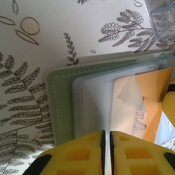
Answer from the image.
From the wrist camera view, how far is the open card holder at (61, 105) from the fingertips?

About 3.5 centimeters straight-line.

